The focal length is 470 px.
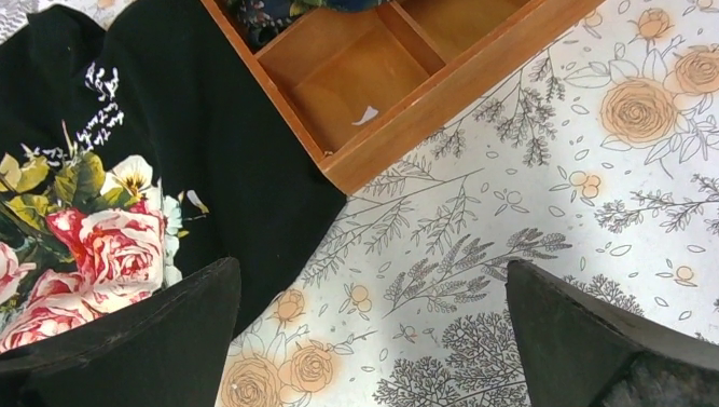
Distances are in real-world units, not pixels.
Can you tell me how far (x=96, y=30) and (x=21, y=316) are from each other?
0.651 ft

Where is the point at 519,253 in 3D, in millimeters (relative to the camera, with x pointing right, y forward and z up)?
(90, 259, -28)

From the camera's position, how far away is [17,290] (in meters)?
0.311

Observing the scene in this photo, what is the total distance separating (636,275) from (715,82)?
0.388ft

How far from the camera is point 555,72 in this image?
10.96 inches

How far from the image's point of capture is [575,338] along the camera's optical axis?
9.6cm

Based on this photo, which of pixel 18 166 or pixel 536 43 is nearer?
pixel 536 43

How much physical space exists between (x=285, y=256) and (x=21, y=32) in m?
0.266

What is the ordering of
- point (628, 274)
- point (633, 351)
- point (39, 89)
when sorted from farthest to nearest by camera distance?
point (39, 89)
point (628, 274)
point (633, 351)

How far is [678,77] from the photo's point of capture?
0.259m

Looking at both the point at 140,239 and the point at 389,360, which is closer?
the point at 389,360

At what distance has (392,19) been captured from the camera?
0.931 ft

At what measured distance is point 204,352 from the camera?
11.8 centimetres

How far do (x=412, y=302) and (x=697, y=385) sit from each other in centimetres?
21.3

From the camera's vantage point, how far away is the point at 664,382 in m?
0.065

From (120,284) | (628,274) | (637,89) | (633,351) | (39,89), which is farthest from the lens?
(39,89)

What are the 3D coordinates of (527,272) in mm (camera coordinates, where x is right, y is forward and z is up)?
(47, 128, -19)

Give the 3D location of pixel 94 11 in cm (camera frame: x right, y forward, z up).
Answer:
(-22.1, 39.8, 16.0)

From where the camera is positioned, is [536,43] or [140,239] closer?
[536,43]

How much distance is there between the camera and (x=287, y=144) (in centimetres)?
28.1

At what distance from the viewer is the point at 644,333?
8.5 cm

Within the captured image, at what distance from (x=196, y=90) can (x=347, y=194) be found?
114 mm

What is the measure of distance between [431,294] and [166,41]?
0.229 metres
